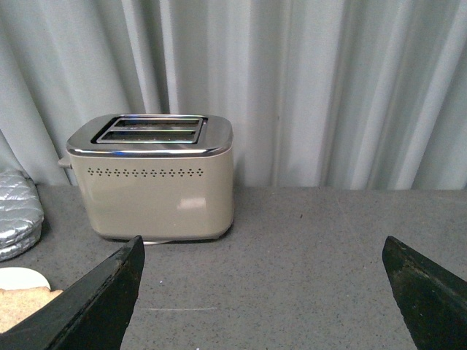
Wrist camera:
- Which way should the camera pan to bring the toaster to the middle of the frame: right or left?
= left
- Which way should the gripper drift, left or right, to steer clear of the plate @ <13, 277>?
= right
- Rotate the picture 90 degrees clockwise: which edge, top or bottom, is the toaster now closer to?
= top
